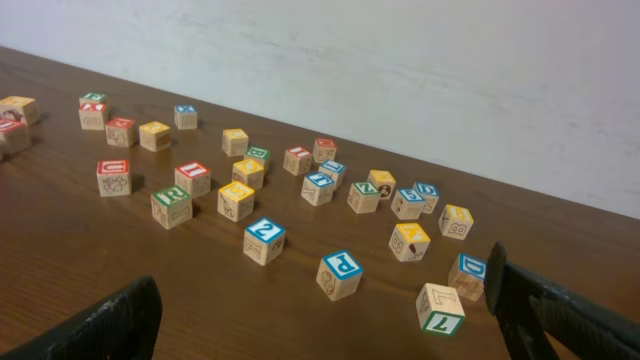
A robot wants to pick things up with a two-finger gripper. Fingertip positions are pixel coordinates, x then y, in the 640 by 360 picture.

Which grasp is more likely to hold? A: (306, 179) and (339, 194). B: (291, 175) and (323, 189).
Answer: A

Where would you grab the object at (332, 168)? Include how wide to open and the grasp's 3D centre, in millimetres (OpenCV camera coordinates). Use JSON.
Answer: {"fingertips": [[314, 169], [352, 187]], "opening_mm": 64, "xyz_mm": [24, -1, 475]}

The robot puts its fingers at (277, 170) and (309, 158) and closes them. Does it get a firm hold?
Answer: Yes

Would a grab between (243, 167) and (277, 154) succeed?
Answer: No

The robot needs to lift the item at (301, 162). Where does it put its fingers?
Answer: [[277, 162], [316, 169]]

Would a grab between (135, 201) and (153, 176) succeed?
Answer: No

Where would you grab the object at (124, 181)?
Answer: [[89, 187], [142, 182]]

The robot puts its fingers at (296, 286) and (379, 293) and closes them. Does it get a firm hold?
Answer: Yes

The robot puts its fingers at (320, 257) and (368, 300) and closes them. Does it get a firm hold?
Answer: Yes

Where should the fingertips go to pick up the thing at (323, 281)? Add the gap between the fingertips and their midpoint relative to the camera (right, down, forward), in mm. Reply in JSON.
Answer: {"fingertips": [[307, 266], [367, 297]], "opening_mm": 64, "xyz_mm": [19, 99, 311]}

